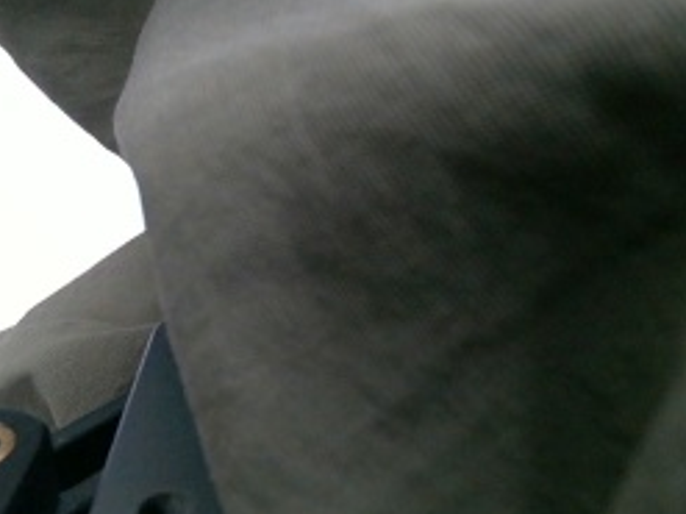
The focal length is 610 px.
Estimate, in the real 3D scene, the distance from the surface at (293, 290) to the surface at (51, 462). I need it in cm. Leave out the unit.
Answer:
3.6
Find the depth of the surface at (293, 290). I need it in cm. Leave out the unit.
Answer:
6.1
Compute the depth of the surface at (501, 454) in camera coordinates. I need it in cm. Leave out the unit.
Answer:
6.0
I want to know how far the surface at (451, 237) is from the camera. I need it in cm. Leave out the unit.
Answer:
5.7
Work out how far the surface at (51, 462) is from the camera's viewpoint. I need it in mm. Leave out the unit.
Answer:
68
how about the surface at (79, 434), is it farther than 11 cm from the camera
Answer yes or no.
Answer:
No.
